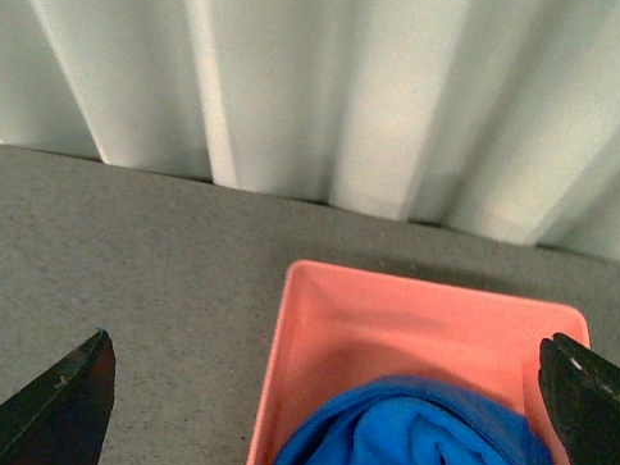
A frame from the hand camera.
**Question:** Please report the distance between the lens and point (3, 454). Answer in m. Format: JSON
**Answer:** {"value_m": 0.065}

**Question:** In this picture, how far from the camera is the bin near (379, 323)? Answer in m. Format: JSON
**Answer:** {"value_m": 0.504}

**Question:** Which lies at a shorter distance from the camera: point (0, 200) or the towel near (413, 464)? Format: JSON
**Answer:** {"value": "towel near (413, 464)"}

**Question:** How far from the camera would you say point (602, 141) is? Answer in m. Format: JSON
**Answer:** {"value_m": 0.436}

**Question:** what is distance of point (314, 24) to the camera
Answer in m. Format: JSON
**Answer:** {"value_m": 0.424}

